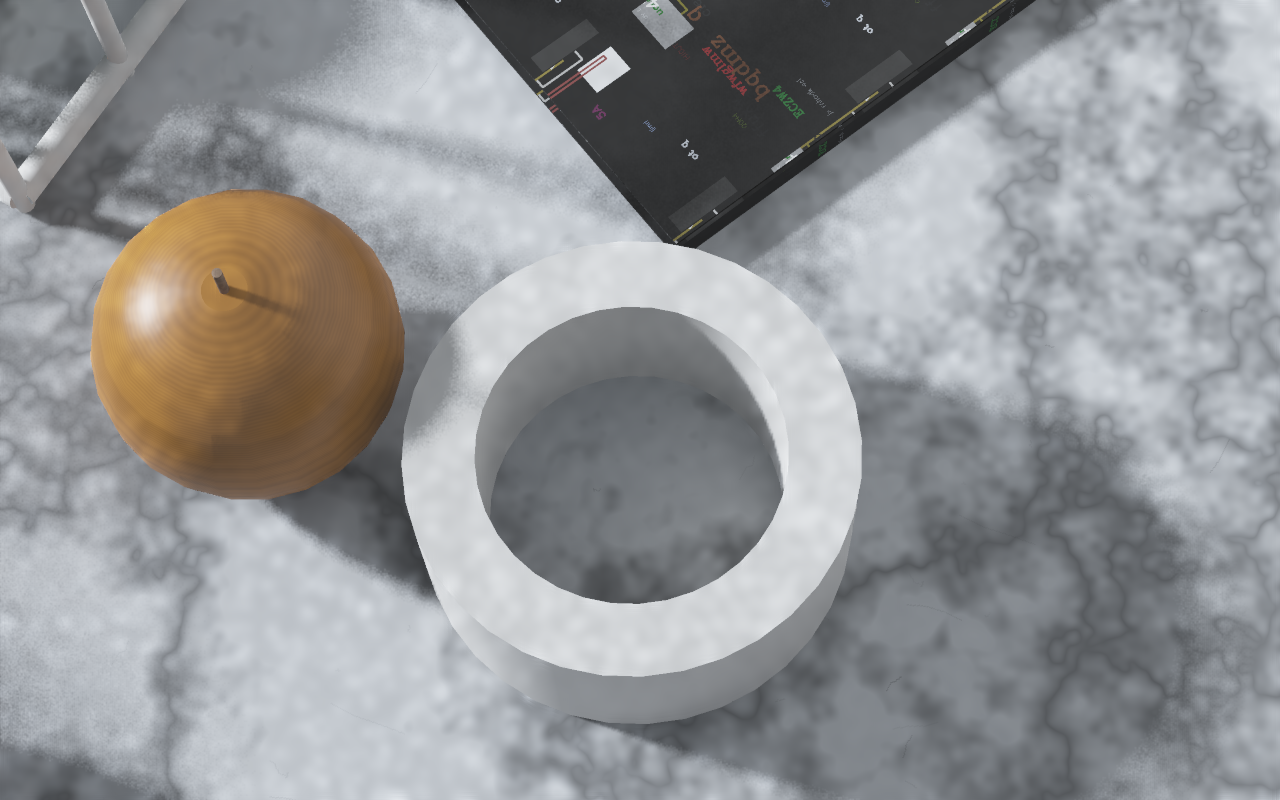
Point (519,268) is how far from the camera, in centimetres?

Looks like 70.9 cm.

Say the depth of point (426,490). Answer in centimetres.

Around 63.7 cm.

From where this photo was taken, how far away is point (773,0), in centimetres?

Somewhere near 72.4 cm.

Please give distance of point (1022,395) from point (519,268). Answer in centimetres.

Close to 13.8 cm.

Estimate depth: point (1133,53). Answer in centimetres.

72.7 cm, roughly.

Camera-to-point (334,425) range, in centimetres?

The depth is 64.2 cm.

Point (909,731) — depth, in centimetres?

66.3 cm from the camera.

